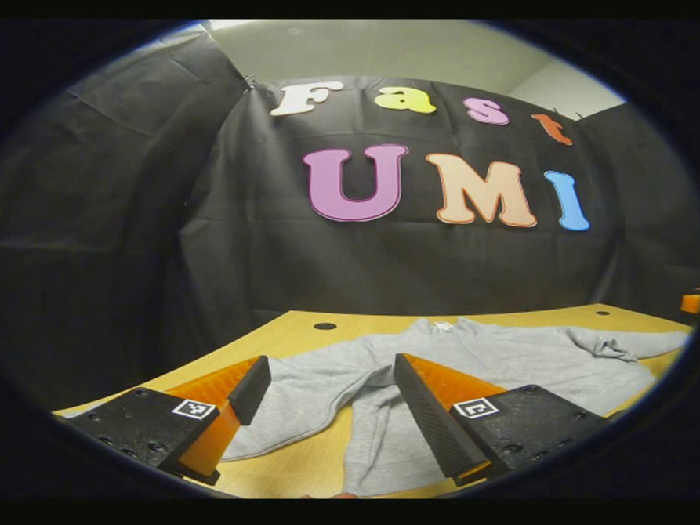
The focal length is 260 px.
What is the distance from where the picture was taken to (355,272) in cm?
69.2

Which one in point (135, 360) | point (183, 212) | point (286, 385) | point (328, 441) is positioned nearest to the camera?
point (328, 441)

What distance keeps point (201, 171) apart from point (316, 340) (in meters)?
0.732

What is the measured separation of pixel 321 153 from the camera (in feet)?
2.289

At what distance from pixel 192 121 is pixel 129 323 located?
724 millimetres

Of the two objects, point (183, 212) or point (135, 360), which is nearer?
point (135, 360)

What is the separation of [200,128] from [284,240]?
0.542 m

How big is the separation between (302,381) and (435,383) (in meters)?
0.244

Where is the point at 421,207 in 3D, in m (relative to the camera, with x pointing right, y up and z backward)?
(0.203, 0.177, -0.673)

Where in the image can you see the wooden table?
(304, 467)

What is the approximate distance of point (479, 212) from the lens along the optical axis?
65.9 centimetres

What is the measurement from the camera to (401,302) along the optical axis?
0.679 metres

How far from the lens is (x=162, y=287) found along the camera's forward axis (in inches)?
23.46

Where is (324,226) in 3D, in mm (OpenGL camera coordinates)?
(-73, 118, -700)

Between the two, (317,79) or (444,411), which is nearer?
(444,411)

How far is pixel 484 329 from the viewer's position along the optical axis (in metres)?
0.447

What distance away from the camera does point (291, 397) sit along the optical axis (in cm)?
25.0

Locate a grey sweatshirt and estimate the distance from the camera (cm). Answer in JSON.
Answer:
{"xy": [500, 361], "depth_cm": 31.4}

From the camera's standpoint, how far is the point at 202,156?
2.214 ft
